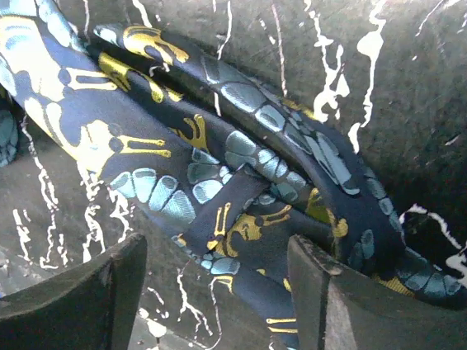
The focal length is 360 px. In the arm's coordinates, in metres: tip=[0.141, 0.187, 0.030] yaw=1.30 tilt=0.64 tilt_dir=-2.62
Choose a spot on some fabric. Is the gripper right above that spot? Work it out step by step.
Fabric: at (244, 177)
Going straight down, the gripper lands at: (215, 242)
Error right in the image ≈ 0.011 m
Error up in the image ≈ 0.029 m
Image right, in the arm's axes = (cos(yaw), sin(yaw)) = (cos(1.30), sin(1.30)) = (0.267, 0.964)
Image up, in the arm's axes = (-sin(yaw), cos(yaw)) = (-0.964, 0.267)
Move = error right * image right + error up * image up = 0.011 * (0.267, 0.964) + 0.029 * (-0.964, 0.267) = (-0.025, 0.018) m
Target = tip + move = (0.141, 0.187) + (-0.025, 0.018) = (0.116, 0.205) m
Distance to move = sqrt((-0.025)^2 + 0.018^2) = 0.031 m
Lined up (within 0.02 m)? 0.031 >= 0.02, so no
